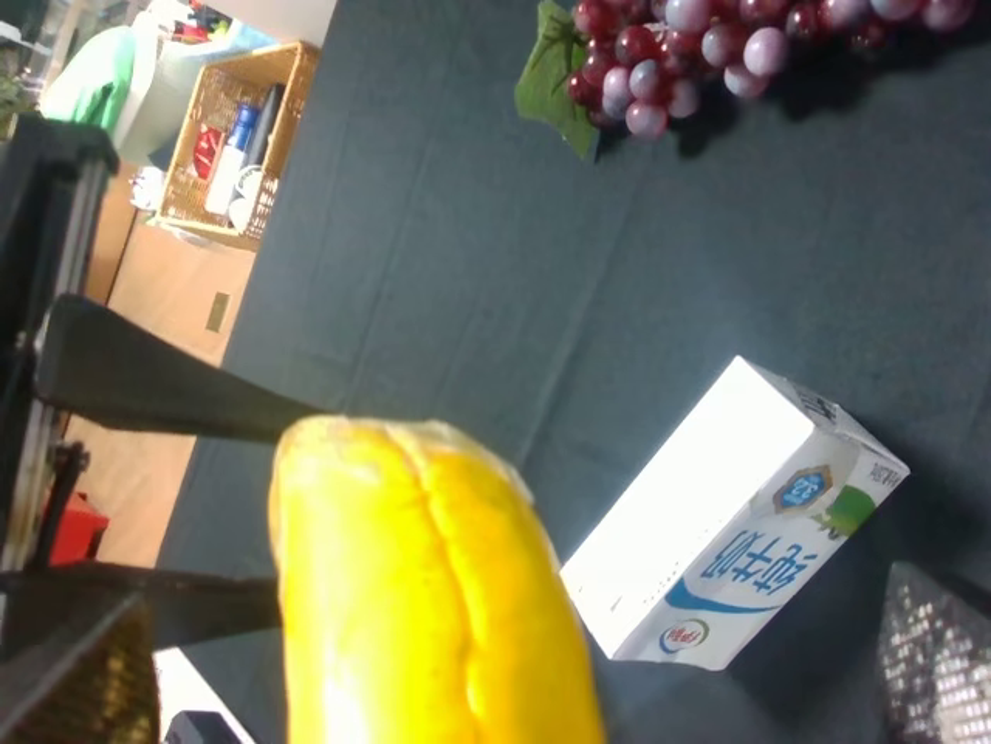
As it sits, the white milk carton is 6.5 centimetres tall.
